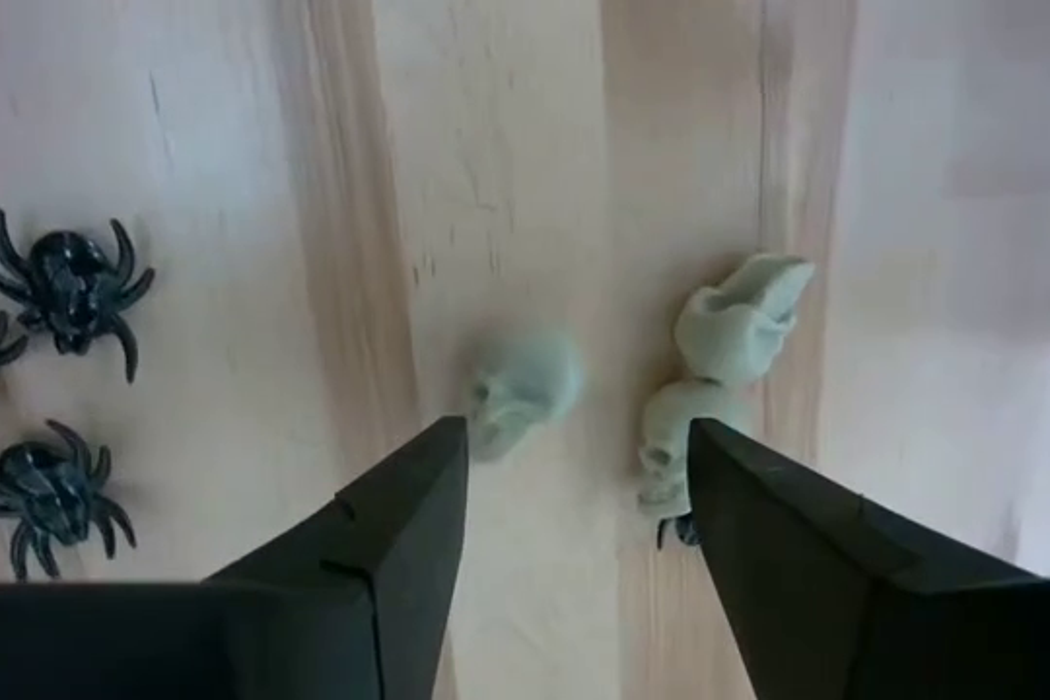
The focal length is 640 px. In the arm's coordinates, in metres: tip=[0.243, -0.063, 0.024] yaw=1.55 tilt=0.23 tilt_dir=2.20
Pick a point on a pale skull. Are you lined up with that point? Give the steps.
Pale skull: pixel (520, 395)
Where the gripper would land: (558, 410)
Error right in the image ≈ -0.009 m
Error up in the image ≈ 0.005 m
Image right, in the arm's axes = (cos(yaw), sin(yaw)) = (cos(1.55), sin(1.55)) = (0.021, 1.000)
Image up, in the arm's axes = (-sin(yaw), cos(yaw)) = (-1.000, 0.021)
Move = error right × image right + error up × image up = -0.009 × (0.021, 1.000) + 0.005 × (-1.000, 0.021) = (-0.005, -0.009) m
Goal = tip + move = (0.243, -0.063) + (-0.005, -0.009) = (0.238, -0.072) m
Length of the move = √((-0.005)² + (-0.009)²) = 0.010 m
Lined up (within 0.02 m)? 0.010 < 0.02, so yes
